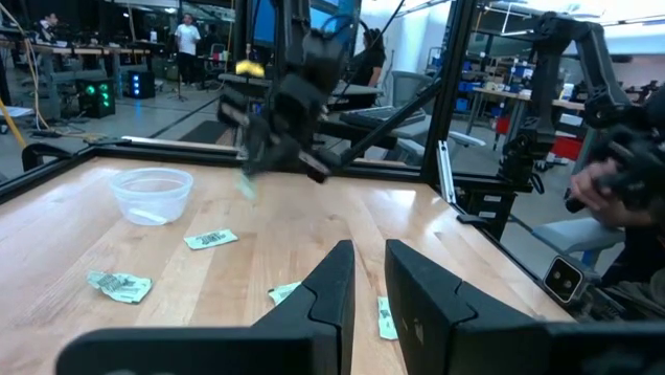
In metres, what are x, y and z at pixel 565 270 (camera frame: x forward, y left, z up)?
(0.413, -0.289, -0.103)

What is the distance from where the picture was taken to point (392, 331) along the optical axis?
336mm

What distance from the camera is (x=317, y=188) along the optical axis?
27.35 inches

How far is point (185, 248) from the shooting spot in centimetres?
42.8

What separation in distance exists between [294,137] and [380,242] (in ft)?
0.664

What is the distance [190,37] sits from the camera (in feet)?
14.262

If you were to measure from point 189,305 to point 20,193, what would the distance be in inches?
15.05

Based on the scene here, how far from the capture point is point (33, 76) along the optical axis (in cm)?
341.0

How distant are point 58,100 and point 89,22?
983 millimetres

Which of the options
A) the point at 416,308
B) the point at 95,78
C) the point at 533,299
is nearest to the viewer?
the point at 416,308

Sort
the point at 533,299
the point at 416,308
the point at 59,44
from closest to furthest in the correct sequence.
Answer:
the point at 416,308 < the point at 533,299 < the point at 59,44

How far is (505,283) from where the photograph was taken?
1.460ft

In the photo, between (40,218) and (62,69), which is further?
(62,69)

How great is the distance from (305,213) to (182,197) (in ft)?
0.640

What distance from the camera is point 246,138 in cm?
44.4

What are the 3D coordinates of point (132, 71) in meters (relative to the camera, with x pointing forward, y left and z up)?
(4.272, 2.528, 1.458)

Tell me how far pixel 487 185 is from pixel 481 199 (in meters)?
0.038

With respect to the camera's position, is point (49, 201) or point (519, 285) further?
point (49, 201)

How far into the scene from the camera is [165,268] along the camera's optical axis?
38.6 cm

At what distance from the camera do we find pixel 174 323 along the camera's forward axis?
0.311 m

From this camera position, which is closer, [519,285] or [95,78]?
[519,285]

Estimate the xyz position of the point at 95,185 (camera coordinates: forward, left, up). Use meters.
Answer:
(0.566, 0.397, 0.003)

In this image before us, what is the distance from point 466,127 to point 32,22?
4859mm
